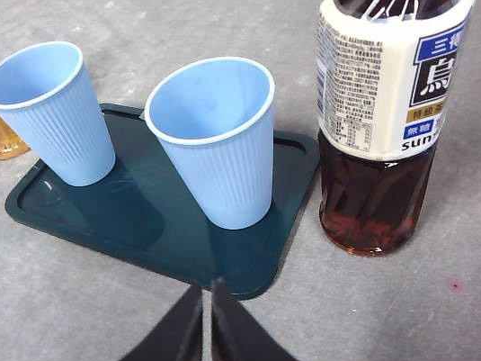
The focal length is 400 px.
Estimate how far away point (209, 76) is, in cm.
28.0
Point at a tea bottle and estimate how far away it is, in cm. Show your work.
Pixel: (378, 110)
Edge pixels: (318, 94), (440, 126)
Apparent span = sqrt((440 - 318)^2 + (126 - 94)^2) = 126 px
Actual span: about 6.0 cm
Distance = focal length * actual span / apparent span = 400 * 6.0 / 126 = 19.0 cm
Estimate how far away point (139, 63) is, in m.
0.496
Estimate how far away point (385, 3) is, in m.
0.157
